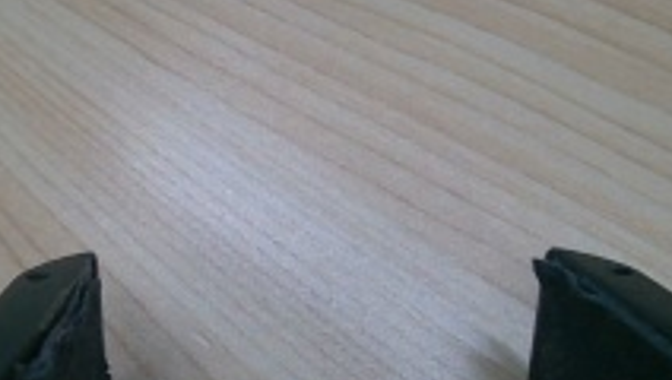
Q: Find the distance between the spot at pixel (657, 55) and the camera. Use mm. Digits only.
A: 154
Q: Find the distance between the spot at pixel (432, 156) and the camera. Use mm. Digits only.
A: 134
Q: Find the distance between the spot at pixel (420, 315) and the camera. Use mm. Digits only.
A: 115
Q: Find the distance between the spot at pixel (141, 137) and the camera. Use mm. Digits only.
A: 131
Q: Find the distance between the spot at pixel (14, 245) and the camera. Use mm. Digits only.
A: 115
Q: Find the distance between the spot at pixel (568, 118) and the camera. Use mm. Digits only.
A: 142
